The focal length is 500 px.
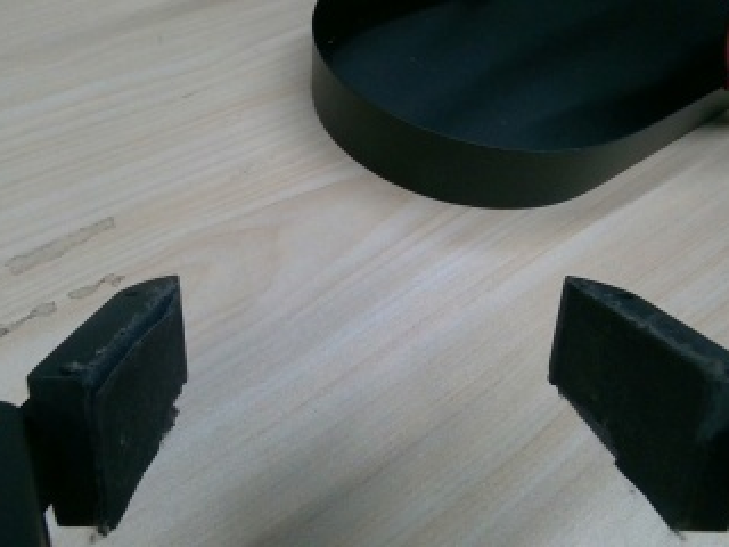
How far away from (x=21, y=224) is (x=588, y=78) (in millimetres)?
269

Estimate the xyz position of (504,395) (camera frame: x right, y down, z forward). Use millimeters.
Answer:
(45, 39, 163)

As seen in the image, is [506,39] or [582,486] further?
[506,39]

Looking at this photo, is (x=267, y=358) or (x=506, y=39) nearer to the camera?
(x=267, y=358)

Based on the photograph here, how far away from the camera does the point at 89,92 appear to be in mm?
225

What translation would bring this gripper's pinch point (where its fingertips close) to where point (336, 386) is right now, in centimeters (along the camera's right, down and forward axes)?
(-1.0, 2.9, 4.5)

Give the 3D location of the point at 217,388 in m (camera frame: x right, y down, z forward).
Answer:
(-0.047, 0.037, 0.154)

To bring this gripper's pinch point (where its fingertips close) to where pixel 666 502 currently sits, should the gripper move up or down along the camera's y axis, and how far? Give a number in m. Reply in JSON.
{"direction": "down", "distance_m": 0.027}

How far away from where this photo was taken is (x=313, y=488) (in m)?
0.141

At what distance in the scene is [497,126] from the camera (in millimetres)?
232

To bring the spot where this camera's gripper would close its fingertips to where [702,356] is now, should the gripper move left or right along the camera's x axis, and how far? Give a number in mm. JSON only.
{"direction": "right", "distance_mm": 46}

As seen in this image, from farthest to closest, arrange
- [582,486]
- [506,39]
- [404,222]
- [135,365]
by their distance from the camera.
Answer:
[506,39] → [404,222] → [582,486] → [135,365]

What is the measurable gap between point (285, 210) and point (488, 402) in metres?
0.103

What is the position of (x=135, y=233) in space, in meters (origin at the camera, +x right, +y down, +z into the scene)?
(-0.088, -0.015, 0.183)

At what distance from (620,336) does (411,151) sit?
0.413ft

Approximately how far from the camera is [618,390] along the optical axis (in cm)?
8.6

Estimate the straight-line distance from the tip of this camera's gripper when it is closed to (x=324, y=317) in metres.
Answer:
0.060

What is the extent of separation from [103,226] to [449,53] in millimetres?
189

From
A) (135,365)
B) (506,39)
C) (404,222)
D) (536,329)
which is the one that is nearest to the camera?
(135,365)

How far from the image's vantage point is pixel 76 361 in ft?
0.205

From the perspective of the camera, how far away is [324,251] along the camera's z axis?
0.613 feet

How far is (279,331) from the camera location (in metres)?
0.167

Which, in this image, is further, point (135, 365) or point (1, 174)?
point (1, 174)

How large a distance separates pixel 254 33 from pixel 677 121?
0.206 meters

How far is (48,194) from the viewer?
18.9 cm

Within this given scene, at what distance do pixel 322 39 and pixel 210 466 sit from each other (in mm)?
195

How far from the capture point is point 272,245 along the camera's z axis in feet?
0.611
